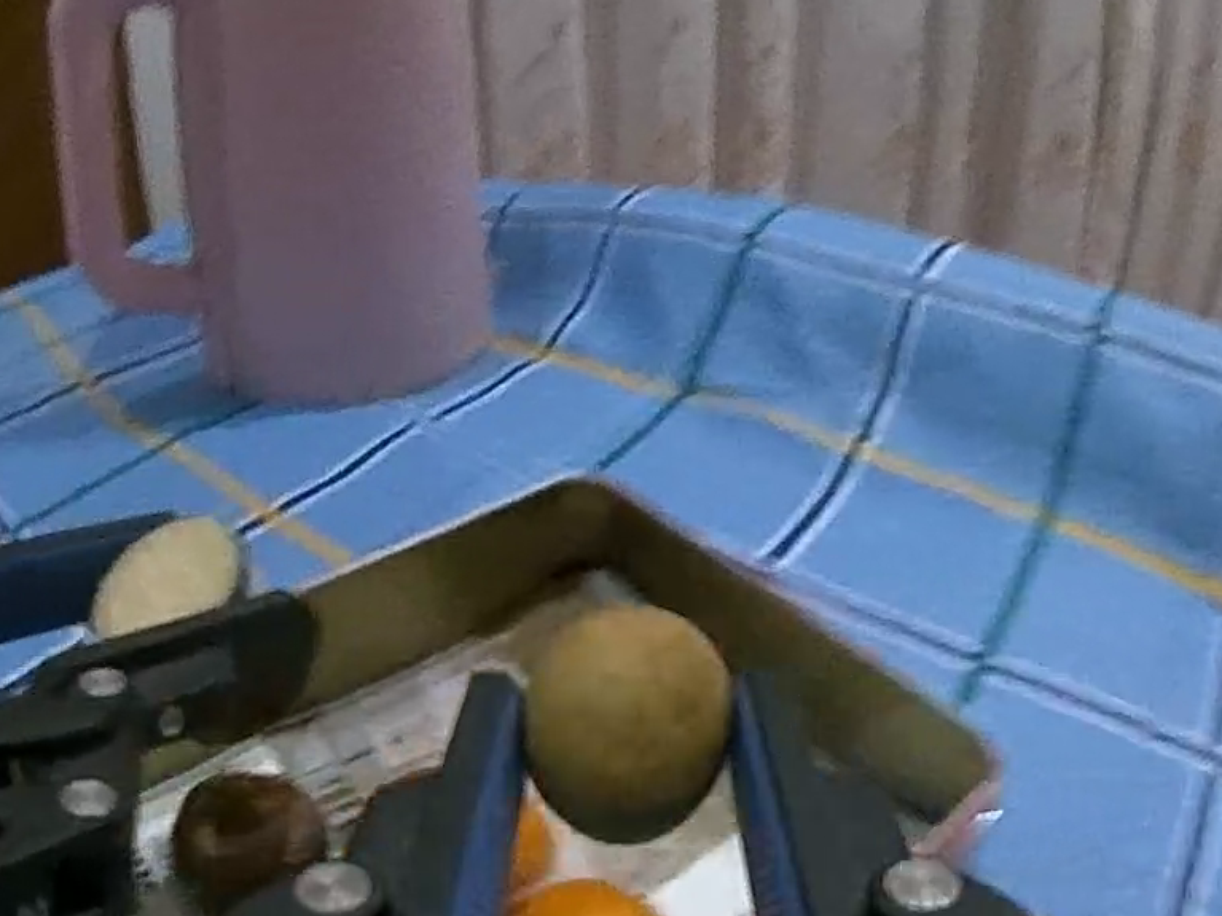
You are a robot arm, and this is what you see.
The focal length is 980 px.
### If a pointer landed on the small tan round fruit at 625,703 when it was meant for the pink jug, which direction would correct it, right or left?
Left

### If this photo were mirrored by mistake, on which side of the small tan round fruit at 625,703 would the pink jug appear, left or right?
Right

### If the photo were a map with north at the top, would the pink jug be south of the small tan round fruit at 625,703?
No

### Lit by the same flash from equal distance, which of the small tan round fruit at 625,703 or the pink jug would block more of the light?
The pink jug

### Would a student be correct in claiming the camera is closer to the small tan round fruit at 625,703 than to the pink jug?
Yes

